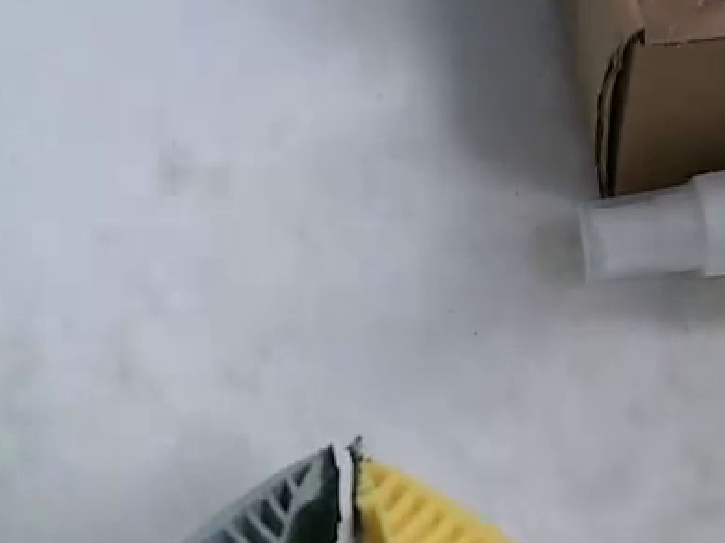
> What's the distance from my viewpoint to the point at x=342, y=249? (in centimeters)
20 cm
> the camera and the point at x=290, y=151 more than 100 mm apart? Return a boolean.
true
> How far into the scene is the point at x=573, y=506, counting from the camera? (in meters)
0.16 m
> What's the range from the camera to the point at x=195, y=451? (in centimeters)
18 cm
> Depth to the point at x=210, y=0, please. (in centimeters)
24 cm
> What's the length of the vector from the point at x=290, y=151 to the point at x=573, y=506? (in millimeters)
110 mm
